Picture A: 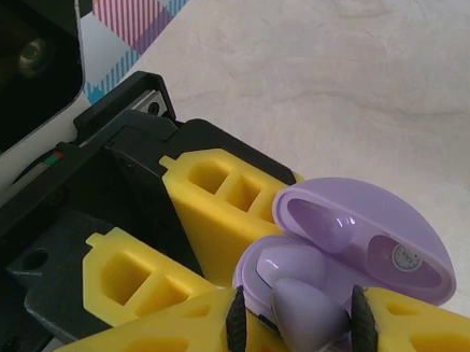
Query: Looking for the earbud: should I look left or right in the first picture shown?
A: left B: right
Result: B
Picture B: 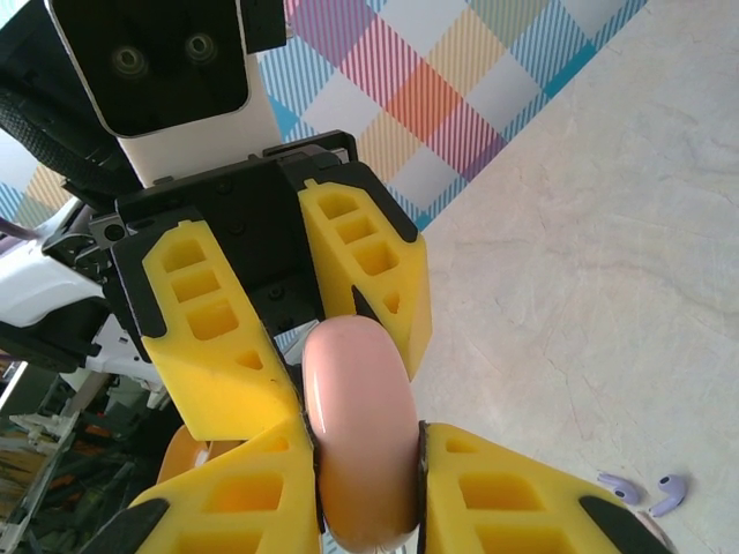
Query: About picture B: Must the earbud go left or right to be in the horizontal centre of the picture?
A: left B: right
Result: A
